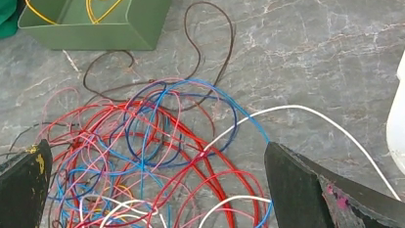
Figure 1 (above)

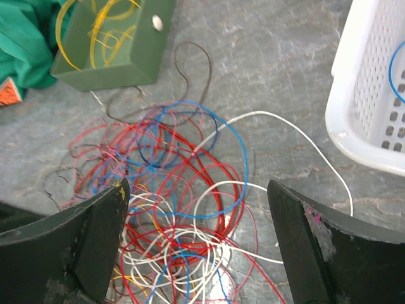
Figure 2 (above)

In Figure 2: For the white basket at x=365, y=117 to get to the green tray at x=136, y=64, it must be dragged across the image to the left.
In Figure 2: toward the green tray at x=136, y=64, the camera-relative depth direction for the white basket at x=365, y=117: farther
